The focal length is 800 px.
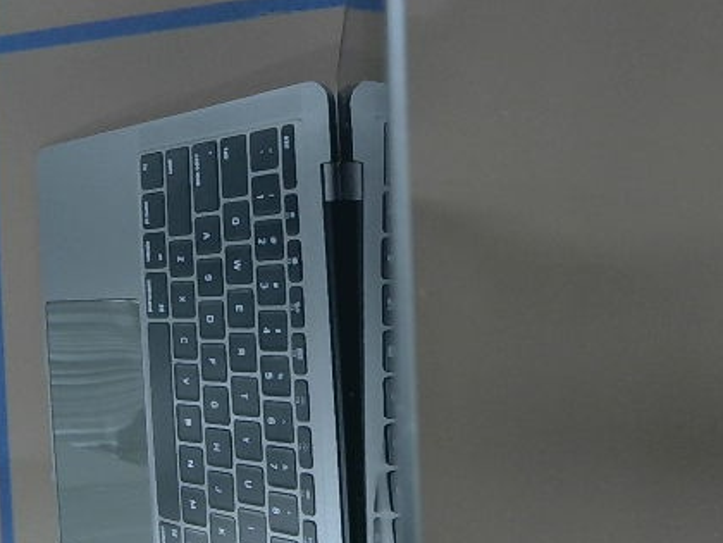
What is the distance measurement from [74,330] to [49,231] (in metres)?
0.057

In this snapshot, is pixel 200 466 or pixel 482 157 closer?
pixel 482 157

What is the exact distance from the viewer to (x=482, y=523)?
0.370 m

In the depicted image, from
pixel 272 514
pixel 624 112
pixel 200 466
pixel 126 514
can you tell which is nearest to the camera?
pixel 624 112

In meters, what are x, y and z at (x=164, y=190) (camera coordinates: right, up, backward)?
(-0.099, 0.041, -0.399)

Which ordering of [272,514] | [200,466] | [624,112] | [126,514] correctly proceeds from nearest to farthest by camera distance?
1. [624,112]
2. [272,514]
3. [200,466]
4. [126,514]

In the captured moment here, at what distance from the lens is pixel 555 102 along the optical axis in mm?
346

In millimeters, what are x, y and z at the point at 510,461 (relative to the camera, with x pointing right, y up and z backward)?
(67, -85, -363)

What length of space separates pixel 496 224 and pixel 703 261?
86 mm

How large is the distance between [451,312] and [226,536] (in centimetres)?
15.1

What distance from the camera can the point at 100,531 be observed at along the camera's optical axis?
43.3 centimetres

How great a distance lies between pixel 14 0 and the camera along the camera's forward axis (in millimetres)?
446

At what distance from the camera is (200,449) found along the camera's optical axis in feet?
1.279

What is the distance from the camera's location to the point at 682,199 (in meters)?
0.331

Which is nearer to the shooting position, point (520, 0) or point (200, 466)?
point (520, 0)

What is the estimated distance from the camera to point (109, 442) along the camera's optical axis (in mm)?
426

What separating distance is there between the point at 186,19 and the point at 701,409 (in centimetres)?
30.5

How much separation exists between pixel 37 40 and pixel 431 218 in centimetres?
25.0

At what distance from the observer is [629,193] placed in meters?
0.338

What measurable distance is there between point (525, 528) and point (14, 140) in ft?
1.133

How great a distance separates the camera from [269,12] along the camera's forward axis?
391mm

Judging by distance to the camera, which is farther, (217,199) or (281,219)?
(217,199)

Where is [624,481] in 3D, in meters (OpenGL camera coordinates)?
(0.112, -0.090, -0.347)
